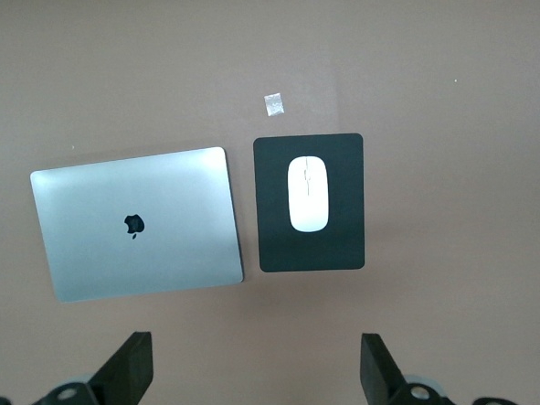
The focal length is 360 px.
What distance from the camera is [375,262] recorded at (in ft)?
1.775

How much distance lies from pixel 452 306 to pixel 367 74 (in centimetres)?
37.9

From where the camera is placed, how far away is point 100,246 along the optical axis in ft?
1.804

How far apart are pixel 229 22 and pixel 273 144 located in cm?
18.5

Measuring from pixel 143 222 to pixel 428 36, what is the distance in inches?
19.59

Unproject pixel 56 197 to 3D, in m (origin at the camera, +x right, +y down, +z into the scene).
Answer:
(-0.326, -0.007, 0.545)

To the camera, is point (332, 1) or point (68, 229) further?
point (68, 229)

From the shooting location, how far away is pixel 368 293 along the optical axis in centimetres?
54.7

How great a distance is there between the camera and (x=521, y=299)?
535mm

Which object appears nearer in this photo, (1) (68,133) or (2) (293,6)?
(2) (293,6)

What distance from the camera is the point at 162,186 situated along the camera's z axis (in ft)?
1.747

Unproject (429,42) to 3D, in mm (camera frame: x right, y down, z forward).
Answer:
(229, -228, 499)

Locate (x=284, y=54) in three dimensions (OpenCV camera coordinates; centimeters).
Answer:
(2.1, -21.4, 51.3)

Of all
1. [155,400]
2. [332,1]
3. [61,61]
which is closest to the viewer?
[332,1]

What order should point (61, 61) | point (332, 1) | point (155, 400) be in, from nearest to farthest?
1. point (332, 1)
2. point (61, 61)
3. point (155, 400)

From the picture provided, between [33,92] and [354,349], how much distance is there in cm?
63.5

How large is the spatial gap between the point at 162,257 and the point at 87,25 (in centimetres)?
35.9

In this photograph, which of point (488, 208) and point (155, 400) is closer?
point (488, 208)

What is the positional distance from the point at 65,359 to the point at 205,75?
0.516 metres

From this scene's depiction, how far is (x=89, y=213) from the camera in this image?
544 mm

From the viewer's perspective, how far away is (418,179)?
20.59 inches

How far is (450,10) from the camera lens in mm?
493

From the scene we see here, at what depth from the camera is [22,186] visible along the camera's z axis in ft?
1.835
